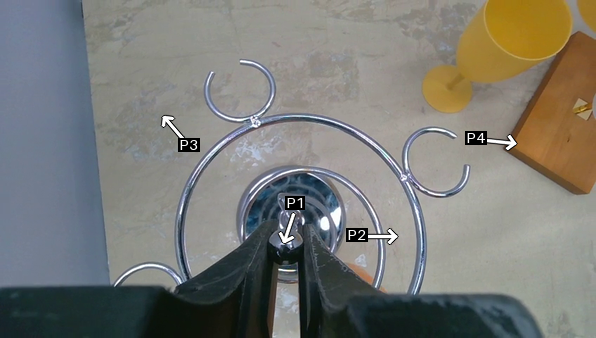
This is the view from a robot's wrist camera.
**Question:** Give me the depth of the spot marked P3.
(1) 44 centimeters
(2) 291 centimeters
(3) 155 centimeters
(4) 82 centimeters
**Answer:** (1)

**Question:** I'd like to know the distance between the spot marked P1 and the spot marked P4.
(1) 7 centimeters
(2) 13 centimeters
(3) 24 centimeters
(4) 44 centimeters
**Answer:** (4)

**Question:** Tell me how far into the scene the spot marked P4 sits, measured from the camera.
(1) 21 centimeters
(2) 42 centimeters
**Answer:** (2)

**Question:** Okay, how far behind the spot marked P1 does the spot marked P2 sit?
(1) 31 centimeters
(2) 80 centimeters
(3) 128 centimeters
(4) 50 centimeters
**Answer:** (1)

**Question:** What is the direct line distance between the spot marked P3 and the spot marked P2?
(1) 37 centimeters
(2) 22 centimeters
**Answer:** (1)

